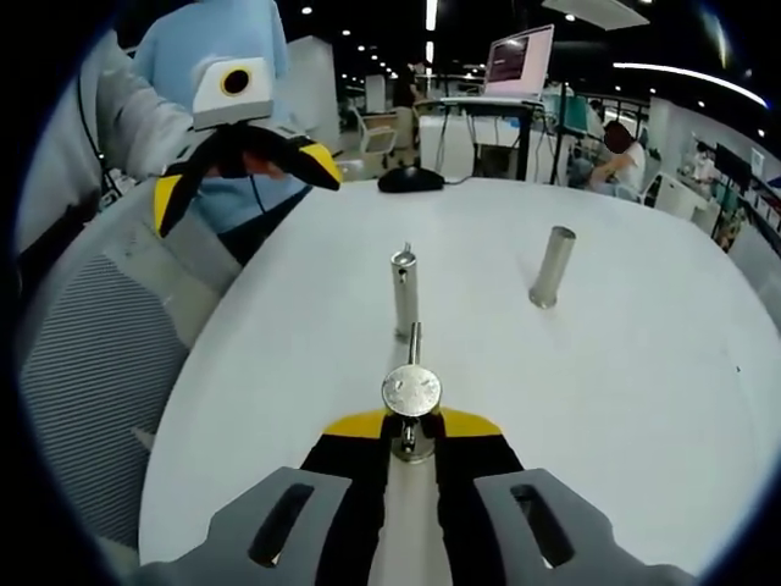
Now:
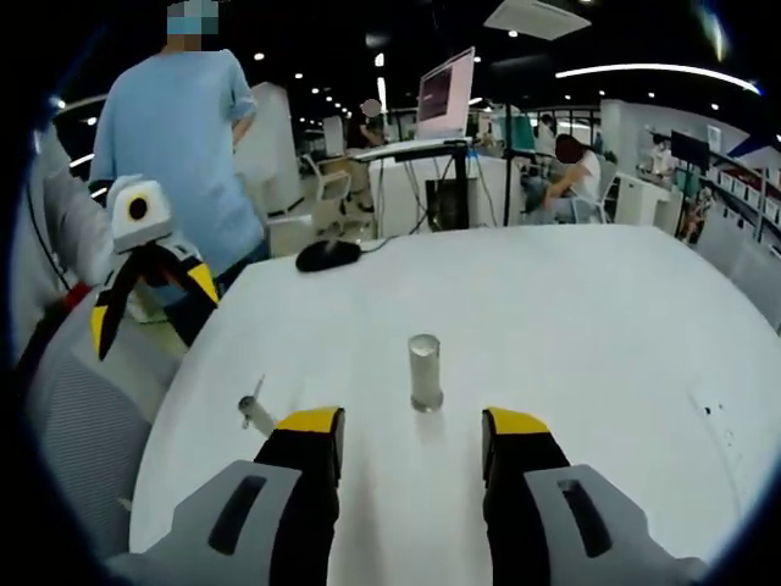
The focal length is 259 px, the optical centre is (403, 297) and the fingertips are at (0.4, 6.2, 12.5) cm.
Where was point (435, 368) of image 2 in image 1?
[562, 260]
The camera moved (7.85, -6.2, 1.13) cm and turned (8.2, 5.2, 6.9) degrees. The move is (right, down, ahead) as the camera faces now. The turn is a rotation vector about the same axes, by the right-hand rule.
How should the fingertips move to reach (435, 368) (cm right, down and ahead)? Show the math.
Match in image 1: (562, 260)
Lens distortion: too large to triangulate
Depth by eye ≈ 15.9 cm
Right of the camera = (x - centre x) * depth / focal length = (435 - 403) * 15.9 / 259 = 2.0 cm
Down from the camera = (y - centre y) * depth / focal length = (368 - 297) * 15.9 / 259 = 4.4 cm
Offset = (right, down, depth) - fingertips = (2.0, 4.4, 15.9) - (0.4, 6.2, 12.5) = (1.6, -1.8, 3.4) cm
Would the fingertips close on that exact spot? no
